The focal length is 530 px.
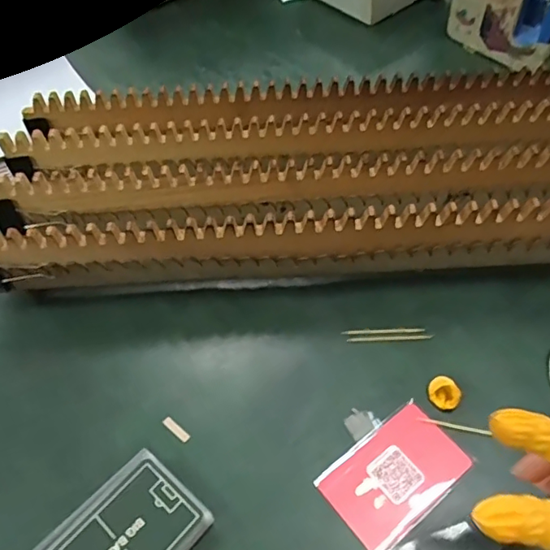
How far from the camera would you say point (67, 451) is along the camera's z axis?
359 millimetres

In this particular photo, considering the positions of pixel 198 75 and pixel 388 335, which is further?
pixel 198 75

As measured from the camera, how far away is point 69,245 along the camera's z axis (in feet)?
1.24

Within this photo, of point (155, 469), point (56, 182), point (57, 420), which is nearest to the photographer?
point (155, 469)

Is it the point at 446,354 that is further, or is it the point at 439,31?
the point at 439,31

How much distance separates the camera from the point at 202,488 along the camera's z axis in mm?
335

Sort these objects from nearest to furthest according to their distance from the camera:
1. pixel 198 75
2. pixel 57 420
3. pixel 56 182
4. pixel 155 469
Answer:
1. pixel 155 469
2. pixel 57 420
3. pixel 56 182
4. pixel 198 75

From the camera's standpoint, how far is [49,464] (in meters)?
0.35

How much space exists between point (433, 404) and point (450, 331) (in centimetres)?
5.9

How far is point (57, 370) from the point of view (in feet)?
1.30

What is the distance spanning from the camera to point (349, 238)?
1.227ft

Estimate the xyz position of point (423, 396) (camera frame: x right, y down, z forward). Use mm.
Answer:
(103, 83, 360)

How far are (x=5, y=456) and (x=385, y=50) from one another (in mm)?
566

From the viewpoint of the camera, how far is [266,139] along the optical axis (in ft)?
1.45

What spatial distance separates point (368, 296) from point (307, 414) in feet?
0.35

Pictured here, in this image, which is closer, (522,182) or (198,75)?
(522,182)

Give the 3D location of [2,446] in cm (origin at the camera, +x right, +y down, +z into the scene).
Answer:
(-18.2, 11.5, 36.2)

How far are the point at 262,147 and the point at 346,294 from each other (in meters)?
0.14

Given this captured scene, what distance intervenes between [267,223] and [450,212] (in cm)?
12.6

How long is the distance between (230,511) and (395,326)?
174 millimetres

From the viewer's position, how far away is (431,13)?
65.7cm

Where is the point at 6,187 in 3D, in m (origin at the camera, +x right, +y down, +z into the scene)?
(-0.208, -0.068, 0.416)

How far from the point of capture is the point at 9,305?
1.416 ft
